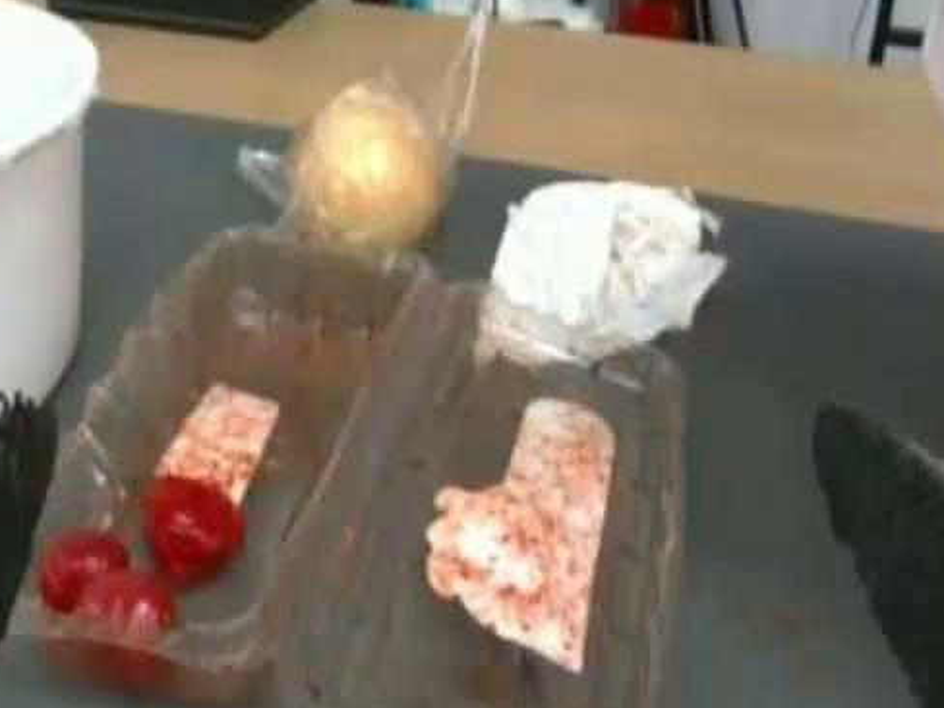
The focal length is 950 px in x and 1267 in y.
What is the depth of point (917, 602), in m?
0.10
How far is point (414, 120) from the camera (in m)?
0.47
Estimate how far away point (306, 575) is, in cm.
30.5
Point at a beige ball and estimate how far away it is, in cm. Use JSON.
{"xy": [368, 169], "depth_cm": 45.5}
